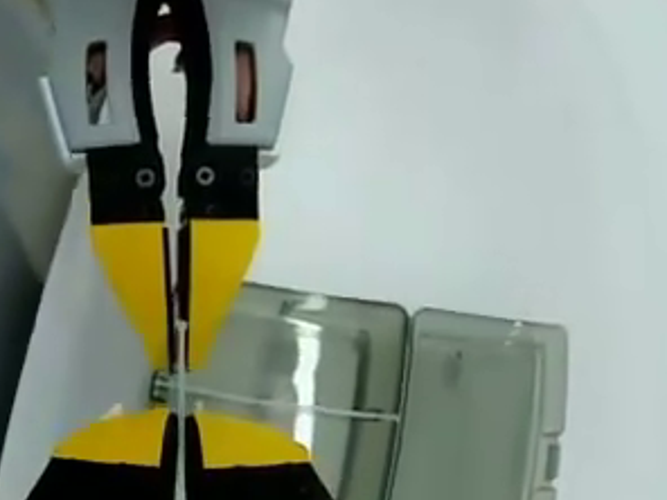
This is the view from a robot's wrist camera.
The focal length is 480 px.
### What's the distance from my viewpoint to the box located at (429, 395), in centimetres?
24.2 centimeters.

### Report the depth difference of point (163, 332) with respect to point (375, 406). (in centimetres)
-11.8 centimeters.

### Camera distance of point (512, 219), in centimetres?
32.9 centimeters.

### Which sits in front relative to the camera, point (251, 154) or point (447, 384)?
Point (251, 154).

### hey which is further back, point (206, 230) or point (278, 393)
Point (278, 393).

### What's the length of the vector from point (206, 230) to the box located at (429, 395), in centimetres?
16.4 centimeters.

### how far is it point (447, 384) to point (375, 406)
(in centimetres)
4.0 centimeters.

